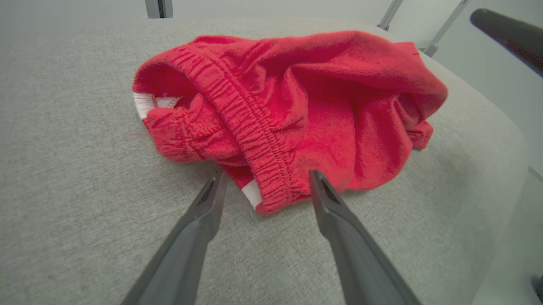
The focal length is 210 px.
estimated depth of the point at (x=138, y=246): 11.3 centimeters
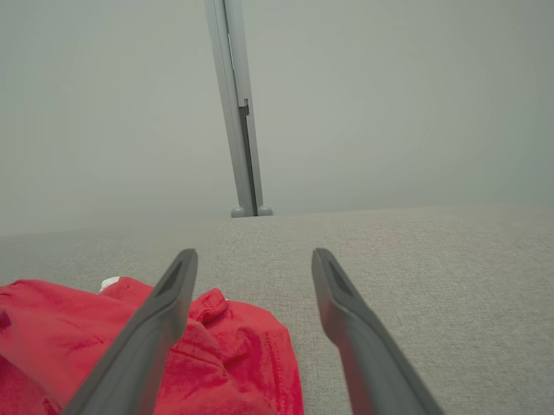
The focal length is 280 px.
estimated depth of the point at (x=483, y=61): 61.4 centimeters
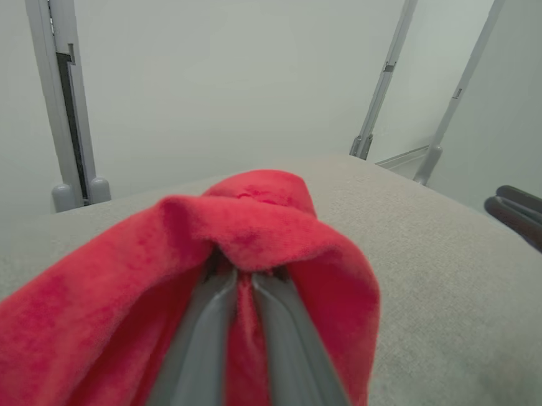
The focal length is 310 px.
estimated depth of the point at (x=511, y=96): 85.2 centimeters
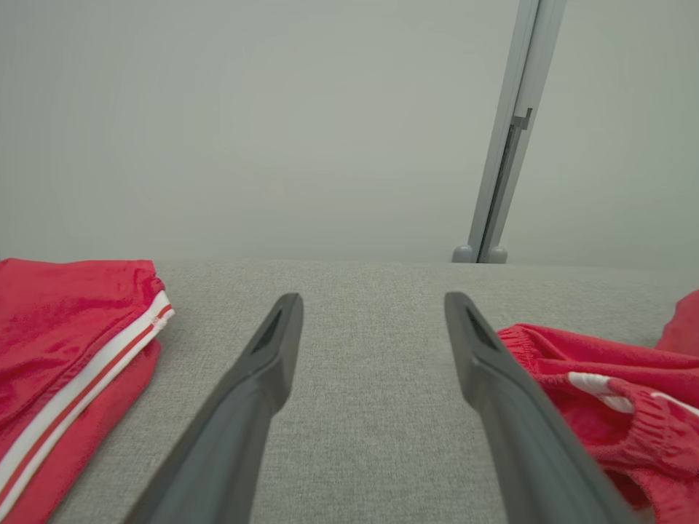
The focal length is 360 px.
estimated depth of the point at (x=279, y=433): 19.9 centimeters
